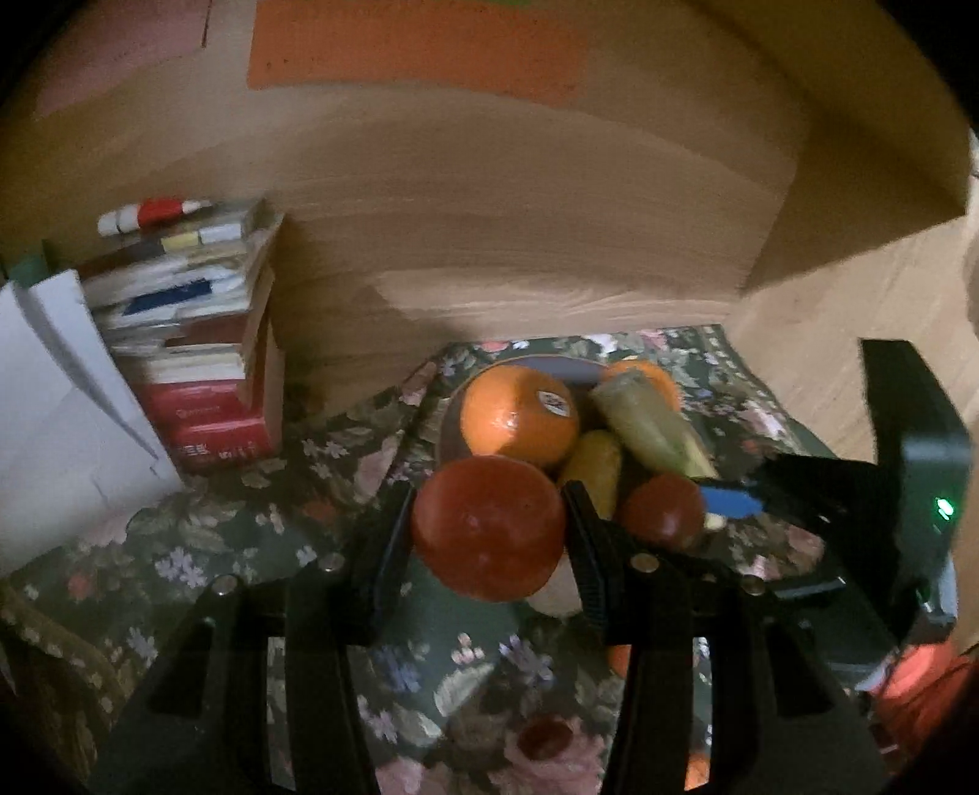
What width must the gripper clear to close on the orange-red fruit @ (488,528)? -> 4.3 cm.
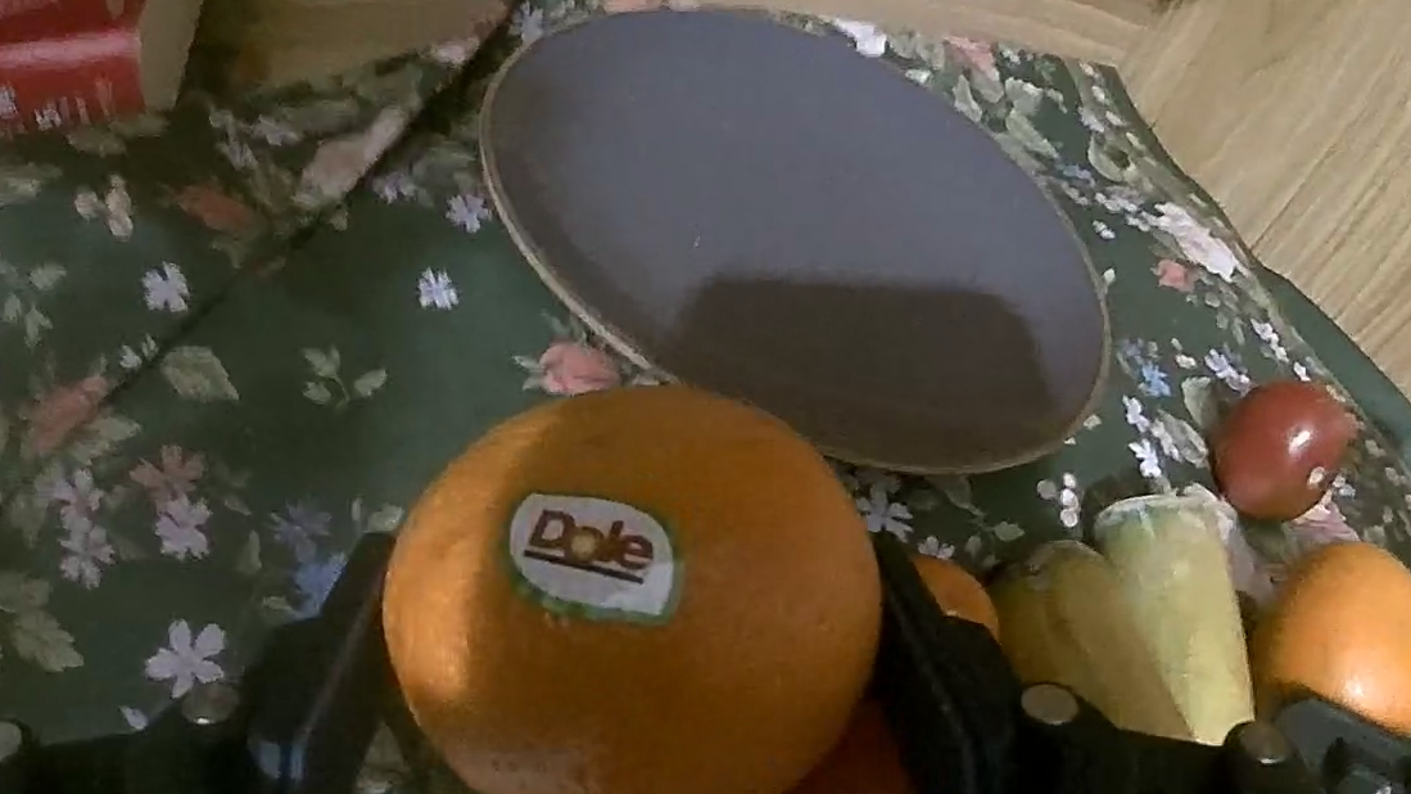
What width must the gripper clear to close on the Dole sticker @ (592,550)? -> 1.9 cm.
